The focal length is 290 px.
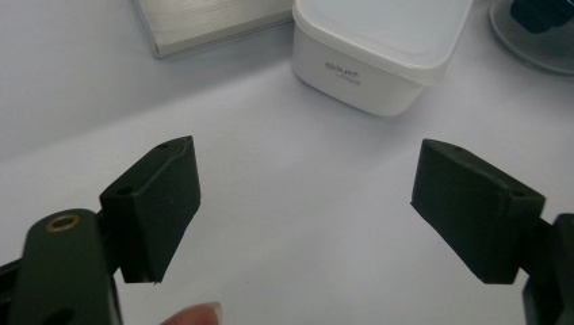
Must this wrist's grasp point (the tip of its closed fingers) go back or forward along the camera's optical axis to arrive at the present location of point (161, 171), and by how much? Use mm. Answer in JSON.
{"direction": "back", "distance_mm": 27}

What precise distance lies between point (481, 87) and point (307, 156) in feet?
0.586

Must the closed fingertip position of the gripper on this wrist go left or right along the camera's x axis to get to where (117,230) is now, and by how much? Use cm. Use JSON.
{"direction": "left", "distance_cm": 4.7}

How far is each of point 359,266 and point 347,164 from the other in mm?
72

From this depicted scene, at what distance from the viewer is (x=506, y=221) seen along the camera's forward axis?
0.237 feet

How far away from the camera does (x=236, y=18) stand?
0.262 m

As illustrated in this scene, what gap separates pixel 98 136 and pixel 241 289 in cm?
15.1

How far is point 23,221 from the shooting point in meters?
0.182

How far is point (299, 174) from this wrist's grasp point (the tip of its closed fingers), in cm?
10.6

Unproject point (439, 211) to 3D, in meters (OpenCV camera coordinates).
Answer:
(0.049, 0.016, 0.094)

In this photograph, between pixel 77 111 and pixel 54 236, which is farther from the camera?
pixel 77 111

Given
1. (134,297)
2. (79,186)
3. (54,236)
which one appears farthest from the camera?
(79,186)

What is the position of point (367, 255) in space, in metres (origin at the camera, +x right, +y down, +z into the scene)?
(0.052, 0.060, 0.190)

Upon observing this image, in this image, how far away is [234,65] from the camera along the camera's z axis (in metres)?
0.254

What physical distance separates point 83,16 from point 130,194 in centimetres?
28.3

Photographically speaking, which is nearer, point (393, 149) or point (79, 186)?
point (79, 186)

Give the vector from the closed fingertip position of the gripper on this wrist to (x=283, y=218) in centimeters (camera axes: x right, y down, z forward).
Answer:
(-0.7, 4.2, 8.9)

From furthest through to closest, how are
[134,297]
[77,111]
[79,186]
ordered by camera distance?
[77,111] → [79,186] → [134,297]

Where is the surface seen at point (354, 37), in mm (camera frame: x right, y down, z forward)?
(43, -81, 189)

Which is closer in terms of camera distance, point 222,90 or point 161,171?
point 161,171

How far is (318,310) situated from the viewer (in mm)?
173

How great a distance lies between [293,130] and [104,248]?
0.174 meters

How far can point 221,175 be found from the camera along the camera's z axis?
207mm

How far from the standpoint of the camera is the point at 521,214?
0.234ft

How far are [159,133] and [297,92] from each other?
11.3 centimetres

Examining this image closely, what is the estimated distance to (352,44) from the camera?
0.613 feet

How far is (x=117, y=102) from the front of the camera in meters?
0.228
